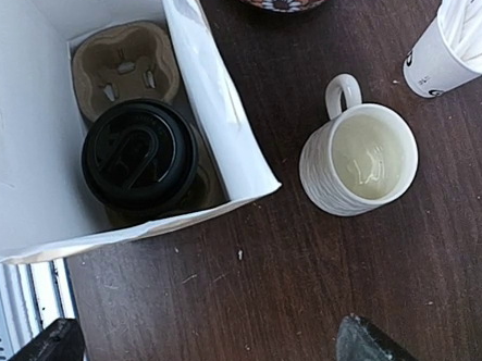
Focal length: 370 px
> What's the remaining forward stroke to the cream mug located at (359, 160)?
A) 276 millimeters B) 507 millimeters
A) 276 millimeters
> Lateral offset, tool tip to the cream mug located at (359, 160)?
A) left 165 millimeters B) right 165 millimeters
B) right 165 millimeters
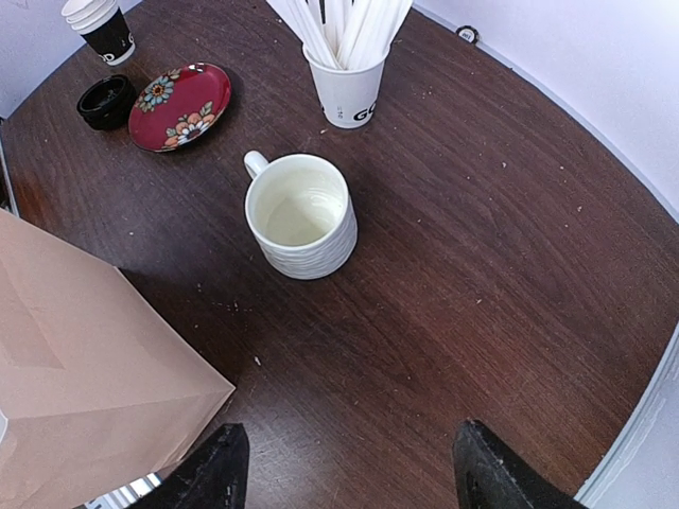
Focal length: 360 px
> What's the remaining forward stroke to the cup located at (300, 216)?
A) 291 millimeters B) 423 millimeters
A) 291 millimeters
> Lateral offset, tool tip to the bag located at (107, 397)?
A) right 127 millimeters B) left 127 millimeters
B) left 127 millimeters
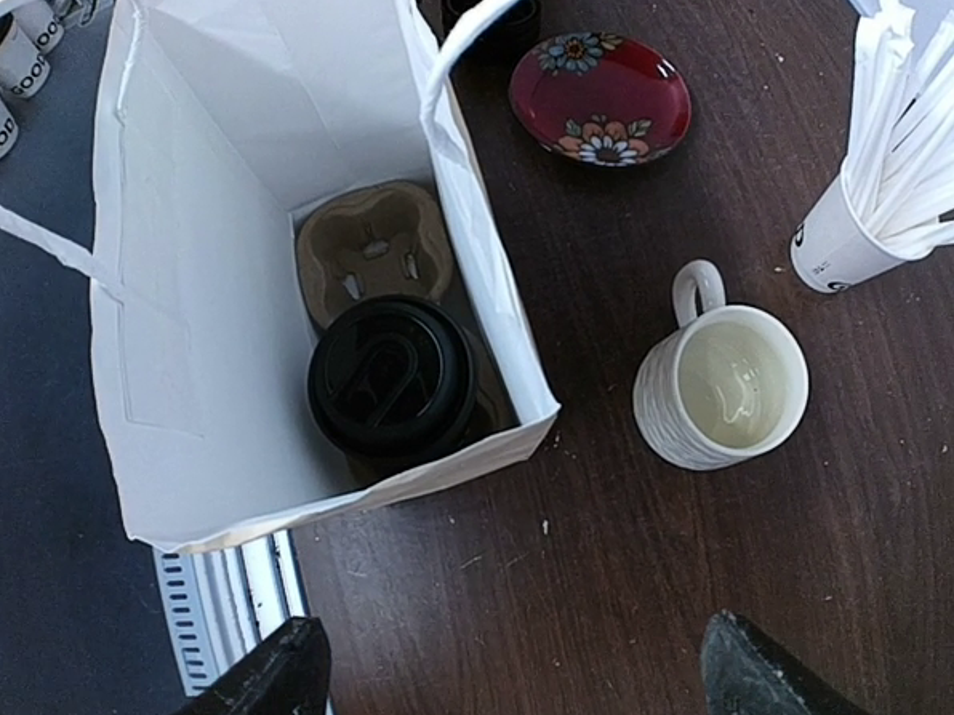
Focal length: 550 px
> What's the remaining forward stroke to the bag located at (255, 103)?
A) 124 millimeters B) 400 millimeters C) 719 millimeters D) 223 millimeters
D) 223 millimeters
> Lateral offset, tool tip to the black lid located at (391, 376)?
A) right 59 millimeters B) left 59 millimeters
B) left 59 millimeters
